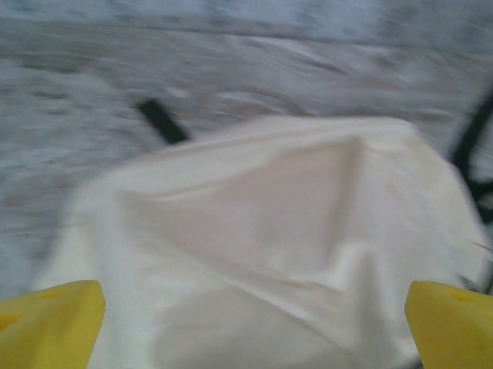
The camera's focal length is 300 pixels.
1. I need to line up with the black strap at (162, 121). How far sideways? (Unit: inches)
The horizontal offset in the image from the tool tip to the black strap at (162, 121) is 4.0 in to the left.
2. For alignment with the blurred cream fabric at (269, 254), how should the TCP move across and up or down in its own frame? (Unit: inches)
The in-plane displacement from the gripper axis to the blurred cream fabric at (269, 254) amounts to 0.5 in to the right and 3.2 in down.
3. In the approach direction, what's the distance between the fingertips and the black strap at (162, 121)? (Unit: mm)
Depth-wise, along the approach, the black strap at (162, 121) lies in front of the fingers by 262 mm.
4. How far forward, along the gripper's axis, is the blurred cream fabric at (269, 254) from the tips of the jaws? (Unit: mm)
The forward distance from the fingertips along the tool axis to the blurred cream fabric at (269, 254) is 125 mm.
